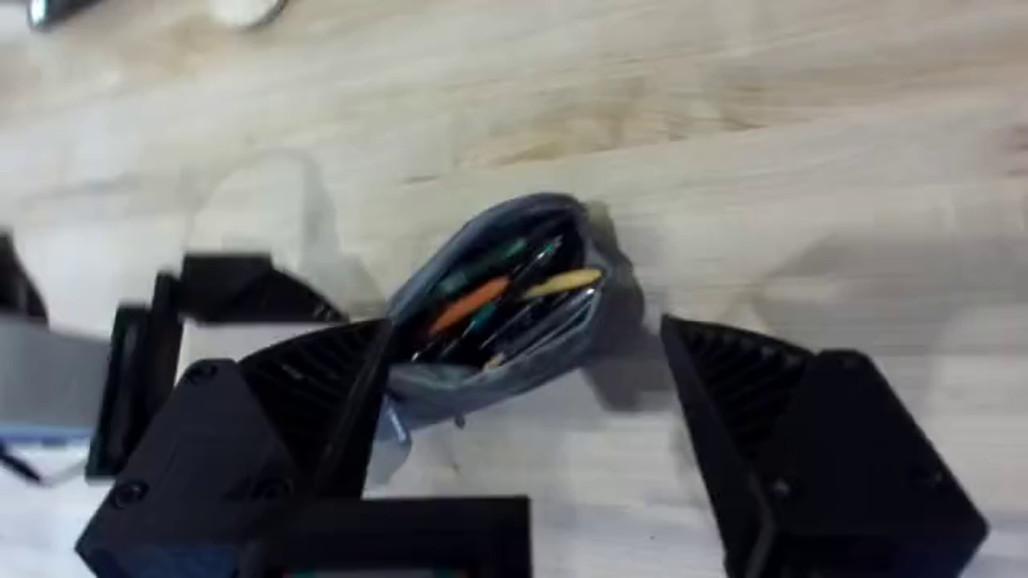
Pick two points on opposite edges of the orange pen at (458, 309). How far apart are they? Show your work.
Real span ≈ 5.9 cm
Edge pixels: (429, 329), (508, 278)
Apparent span = √((508 − 429)² + (329 − 278)²) = 94 px
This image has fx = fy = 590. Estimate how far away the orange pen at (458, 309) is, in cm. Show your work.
Depth = focal length × real span / apparent span = 590 × 5.9 / 94 = 37.0 cm
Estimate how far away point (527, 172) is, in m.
0.41
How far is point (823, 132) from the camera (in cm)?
33.9
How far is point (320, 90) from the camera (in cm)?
48.0
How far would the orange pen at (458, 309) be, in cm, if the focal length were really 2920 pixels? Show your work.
Depth = focal length × real span / apparent span = 2920 × 5.9 / 94 = 183.3 cm
